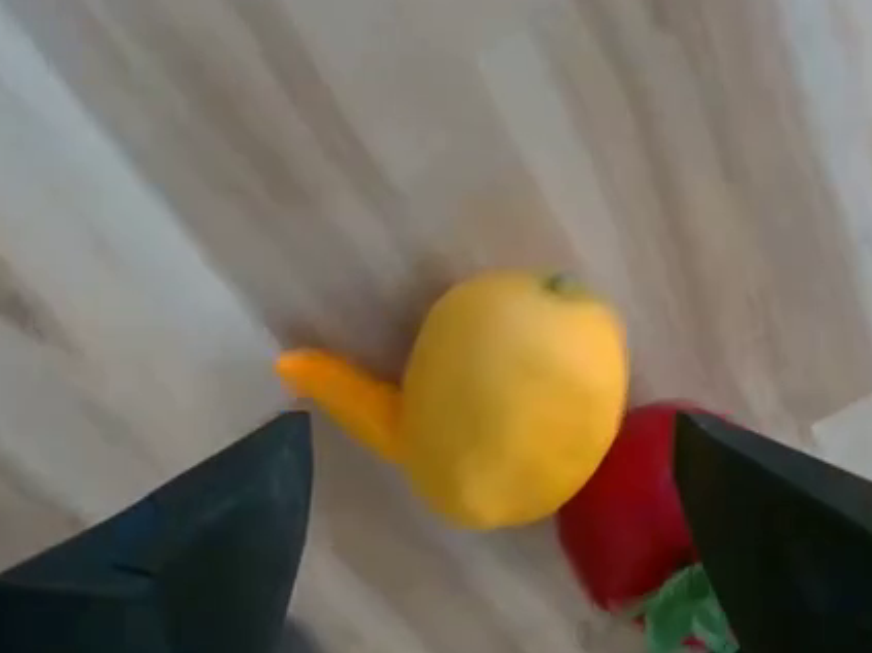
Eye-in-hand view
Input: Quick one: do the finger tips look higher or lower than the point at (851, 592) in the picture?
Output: higher
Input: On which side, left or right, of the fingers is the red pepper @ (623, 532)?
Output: right
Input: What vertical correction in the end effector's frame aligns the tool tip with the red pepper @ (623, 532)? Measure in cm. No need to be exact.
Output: down 7
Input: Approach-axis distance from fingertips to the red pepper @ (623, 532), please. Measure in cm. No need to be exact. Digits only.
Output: 6
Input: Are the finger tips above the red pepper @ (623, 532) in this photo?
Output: yes
